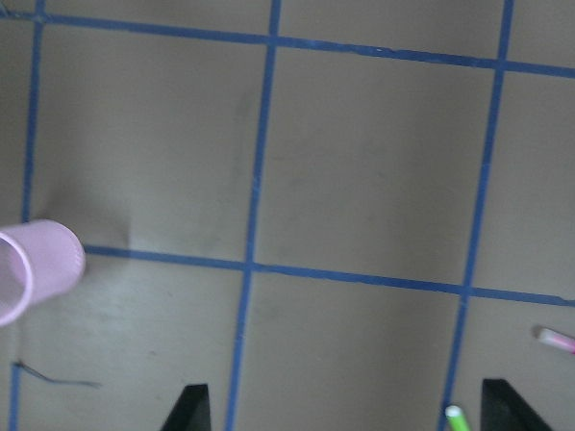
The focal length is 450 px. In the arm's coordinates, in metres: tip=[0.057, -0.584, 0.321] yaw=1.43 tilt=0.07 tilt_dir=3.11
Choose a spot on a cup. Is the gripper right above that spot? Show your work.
Cup: at (41, 252)
Where the gripper would land: (324, 272)
Offset right in the picture ≈ -0.264 m
Offset up in the picture ≈ 0.034 m
Picture right, in the arm's axes = (cos(yaw), sin(yaw)) = (cos(1.43), sin(1.43)) = (0.140, 0.990)
Picture up, in the arm's axes = (-sin(yaw), cos(yaw)) = (-0.990, 0.140)
Move = offset right × picture right + offset up × picture up = -0.264 × (0.140, 0.990) + 0.034 × (-0.990, 0.140) = (-0.071, -0.257) m
Goal = tip + move = (0.057, -0.584) + (-0.071, -0.257) = (-0.014, -0.841) m
Distance to move = √((-0.071)² + (-0.257)²) = 0.267 m
Lined up (within 0.02 m)? 0.267 ≥ 0.02, so no
